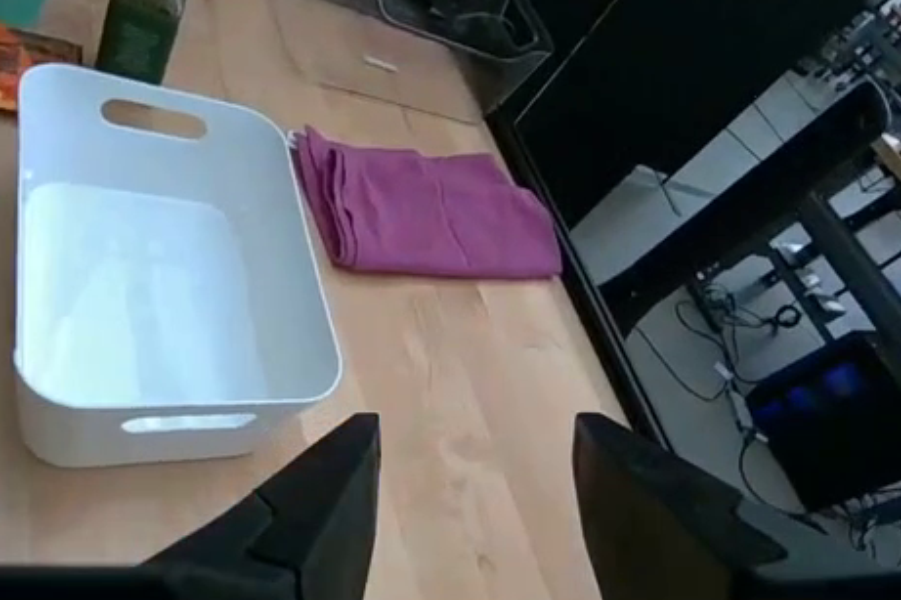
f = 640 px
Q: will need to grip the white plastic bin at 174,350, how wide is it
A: The width across the white plastic bin at 174,350 works out to 16.0 centimetres.
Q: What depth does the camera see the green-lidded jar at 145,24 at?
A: Looking through the camera, the green-lidded jar at 145,24 is about 39.7 centimetres away.
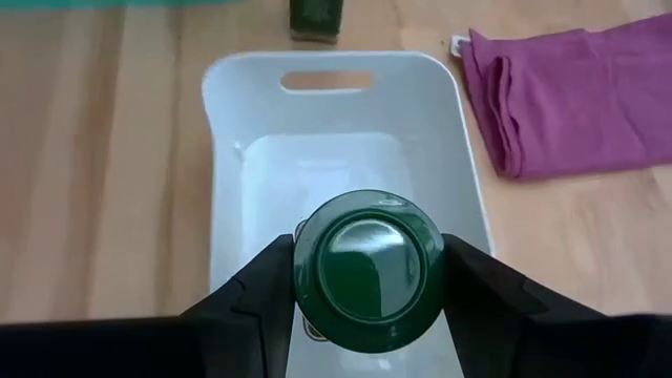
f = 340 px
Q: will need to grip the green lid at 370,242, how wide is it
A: The width across the green lid at 370,242 works out to 4.0 centimetres.
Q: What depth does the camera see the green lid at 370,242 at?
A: Looking through the camera, the green lid at 370,242 is about 9.3 centimetres away.
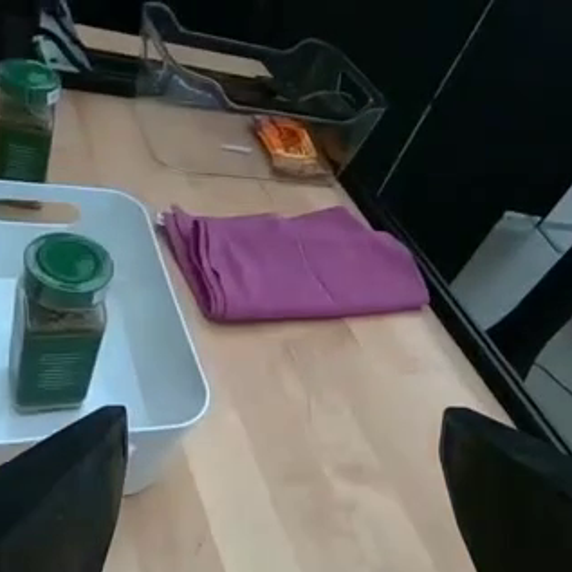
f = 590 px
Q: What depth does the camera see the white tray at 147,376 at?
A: Looking through the camera, the white tray at 147,376 is about 38.7 centimetres away.
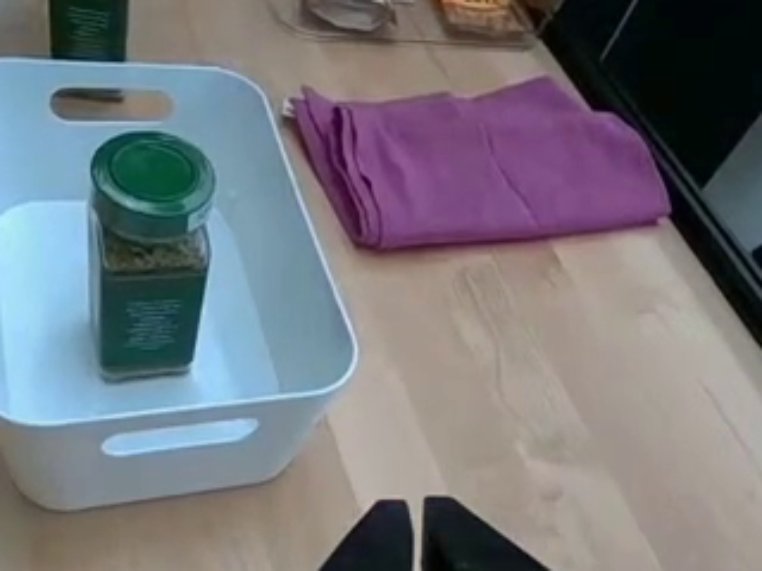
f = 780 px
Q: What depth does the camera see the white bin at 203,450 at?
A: Looking through the camera, the white bin at 203,450 is about 30.0 centimetres away.
